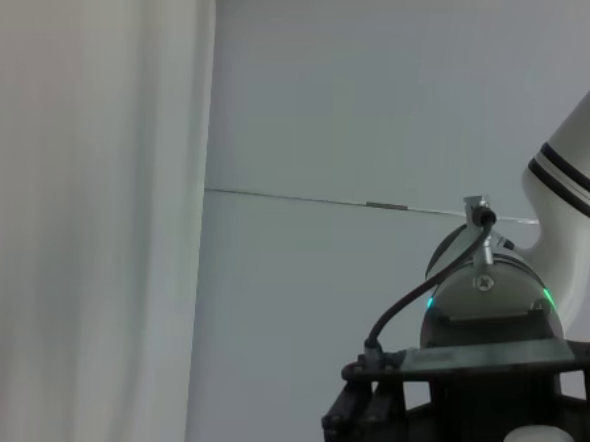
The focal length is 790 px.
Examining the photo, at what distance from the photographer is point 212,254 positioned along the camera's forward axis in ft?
2.780

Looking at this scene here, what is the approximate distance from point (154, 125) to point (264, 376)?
0.410 meters

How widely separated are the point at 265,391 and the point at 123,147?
0.475m

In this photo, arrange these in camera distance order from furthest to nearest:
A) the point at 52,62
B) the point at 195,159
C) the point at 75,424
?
the point at 195,159 > the point at 75,424 > the point at 52,62

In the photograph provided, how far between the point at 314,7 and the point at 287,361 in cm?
37.1

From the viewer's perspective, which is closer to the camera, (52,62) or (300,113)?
(52,62)

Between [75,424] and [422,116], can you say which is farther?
[422,116]

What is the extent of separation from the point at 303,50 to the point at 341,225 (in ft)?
0.603

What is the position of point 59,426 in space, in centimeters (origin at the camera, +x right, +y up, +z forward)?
(-11.0, -9.7, 38.5)

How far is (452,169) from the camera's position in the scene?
82.3 centimetres

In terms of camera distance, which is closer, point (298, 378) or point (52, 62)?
point (52, 62)

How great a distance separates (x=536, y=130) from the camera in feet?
2.664

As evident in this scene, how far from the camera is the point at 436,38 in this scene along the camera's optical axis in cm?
80.2

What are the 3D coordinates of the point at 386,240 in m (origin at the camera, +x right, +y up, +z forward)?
(0.097, -0.020, 0.838)

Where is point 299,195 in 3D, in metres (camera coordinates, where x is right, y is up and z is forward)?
(0.005, 0.027, 0.834)

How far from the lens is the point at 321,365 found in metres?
0.860

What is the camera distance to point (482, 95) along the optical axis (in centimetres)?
80.9

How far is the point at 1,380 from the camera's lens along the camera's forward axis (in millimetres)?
302

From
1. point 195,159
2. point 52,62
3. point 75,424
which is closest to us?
point 52,62

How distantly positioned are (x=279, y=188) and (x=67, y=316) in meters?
0.470

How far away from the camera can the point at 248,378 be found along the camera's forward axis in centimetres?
86.6

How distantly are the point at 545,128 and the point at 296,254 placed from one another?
29.0 cm

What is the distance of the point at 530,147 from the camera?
0.815 metres
